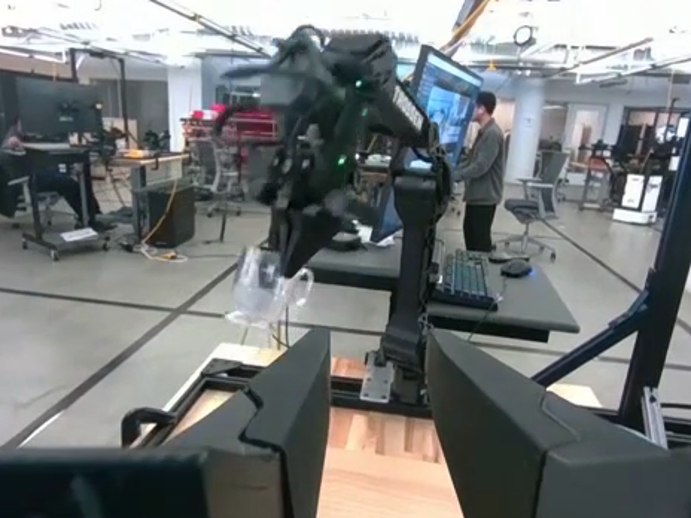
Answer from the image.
Which is the more faraway one, the spot at (687, 349) or the spot at (447, 116)?
the spot at (687, 349)
At what distance from the camera does the spot at (224, 179) appear?
about 5.26 m
Tell me the distance from the viewpoint to the spot at (392, 320).
about 0.77 m
